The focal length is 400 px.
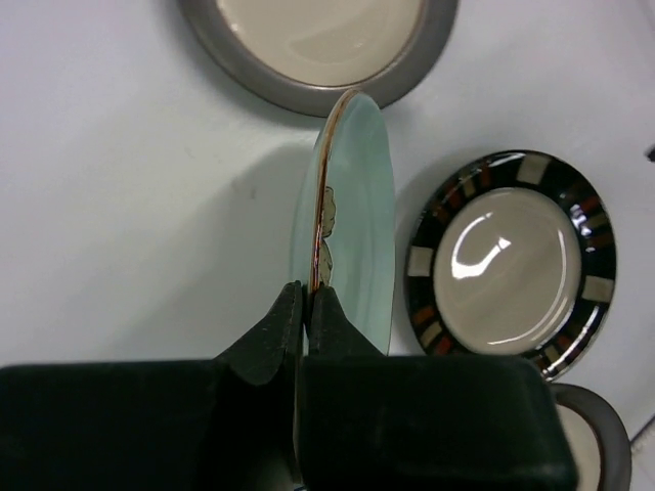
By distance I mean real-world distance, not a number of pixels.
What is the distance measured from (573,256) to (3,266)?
18.89 inches

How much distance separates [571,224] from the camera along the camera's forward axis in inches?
14.94

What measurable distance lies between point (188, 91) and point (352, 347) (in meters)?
0.281

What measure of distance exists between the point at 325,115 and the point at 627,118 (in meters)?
0.319

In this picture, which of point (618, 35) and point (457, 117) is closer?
point (457, 117)

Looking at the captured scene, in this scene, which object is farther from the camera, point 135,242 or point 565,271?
point 565,271

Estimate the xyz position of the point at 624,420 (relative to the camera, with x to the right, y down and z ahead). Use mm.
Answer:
(318, 190, 430)

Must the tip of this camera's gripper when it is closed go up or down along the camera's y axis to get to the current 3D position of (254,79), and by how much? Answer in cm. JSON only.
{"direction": "up", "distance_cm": 14.1}

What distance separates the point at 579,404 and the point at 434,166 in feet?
0.885

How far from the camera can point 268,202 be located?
324 mm

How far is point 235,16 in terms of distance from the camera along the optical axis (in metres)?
0.298

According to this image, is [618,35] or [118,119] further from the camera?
[618,35]

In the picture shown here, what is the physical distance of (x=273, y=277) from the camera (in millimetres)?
330

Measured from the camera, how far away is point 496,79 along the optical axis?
364 mm

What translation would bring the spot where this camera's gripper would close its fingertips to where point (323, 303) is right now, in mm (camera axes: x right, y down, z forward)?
(4, -1, -26)

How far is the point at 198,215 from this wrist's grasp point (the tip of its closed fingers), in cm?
19.5

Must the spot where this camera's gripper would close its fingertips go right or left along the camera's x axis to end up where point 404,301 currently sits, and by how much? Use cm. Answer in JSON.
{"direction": "right", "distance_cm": 7.2}

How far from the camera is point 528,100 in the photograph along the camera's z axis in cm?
37.3

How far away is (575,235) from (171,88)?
38.1 centimetres

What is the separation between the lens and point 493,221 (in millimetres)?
364

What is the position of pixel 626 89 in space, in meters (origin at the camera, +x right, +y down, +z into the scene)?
(0.297, -0.157, 0.398)

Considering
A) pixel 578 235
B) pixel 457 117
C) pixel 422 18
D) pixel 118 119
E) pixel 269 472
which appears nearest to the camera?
pixel 269 472

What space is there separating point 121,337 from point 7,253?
98 millimetres

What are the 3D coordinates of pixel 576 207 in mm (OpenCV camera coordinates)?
(231, -37, 374)

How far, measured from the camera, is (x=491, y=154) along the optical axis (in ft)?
1.127

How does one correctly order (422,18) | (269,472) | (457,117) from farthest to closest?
(457,117), (422,18), (269,472)

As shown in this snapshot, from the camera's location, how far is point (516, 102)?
0.370 metres
